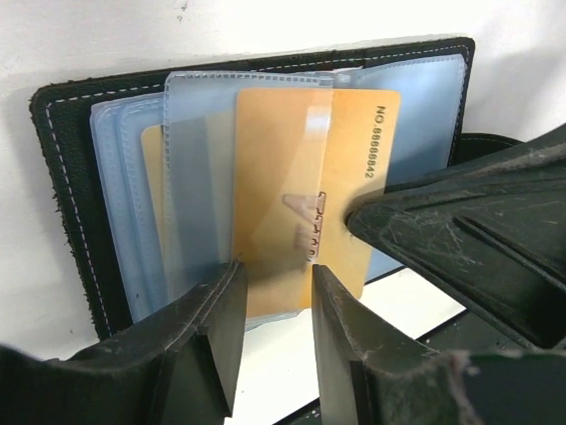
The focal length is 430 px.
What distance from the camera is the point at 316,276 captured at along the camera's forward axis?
0.123 metres

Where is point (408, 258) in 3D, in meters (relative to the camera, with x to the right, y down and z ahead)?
(0.044, 0.016, 0.149)

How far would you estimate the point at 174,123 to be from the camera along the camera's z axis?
0.383 ft

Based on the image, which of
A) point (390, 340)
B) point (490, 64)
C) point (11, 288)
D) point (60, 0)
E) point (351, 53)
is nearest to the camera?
point (390, 340)

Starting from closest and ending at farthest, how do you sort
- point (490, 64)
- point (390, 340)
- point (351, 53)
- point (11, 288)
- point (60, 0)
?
point (390, 340) → point (60, 0) → point (11, 288) → point (351, 53) → point (490, 64)

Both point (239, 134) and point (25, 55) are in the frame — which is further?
point (239, 134)

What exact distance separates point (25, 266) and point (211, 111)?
6.8cm

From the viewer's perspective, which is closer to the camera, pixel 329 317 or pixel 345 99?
pixel 329 317

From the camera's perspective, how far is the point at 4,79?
0.101 metres

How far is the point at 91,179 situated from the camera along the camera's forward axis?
0.377 feet

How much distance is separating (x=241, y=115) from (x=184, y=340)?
0.070 metres

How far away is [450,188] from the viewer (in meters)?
0.142

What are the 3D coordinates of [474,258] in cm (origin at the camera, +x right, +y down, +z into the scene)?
(6.5, 1.6, 14.5)

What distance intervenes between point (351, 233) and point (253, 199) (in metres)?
0.039

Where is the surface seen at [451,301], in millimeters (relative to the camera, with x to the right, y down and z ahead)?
(103, 54, 261)

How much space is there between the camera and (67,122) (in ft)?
0.349

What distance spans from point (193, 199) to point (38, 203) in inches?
1.62

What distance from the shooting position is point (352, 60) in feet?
0.474

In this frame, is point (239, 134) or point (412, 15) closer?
point (239, 134)

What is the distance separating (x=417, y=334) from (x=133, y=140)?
8.24 inches

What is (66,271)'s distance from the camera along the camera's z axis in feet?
0.419

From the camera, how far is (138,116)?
0.111 metres
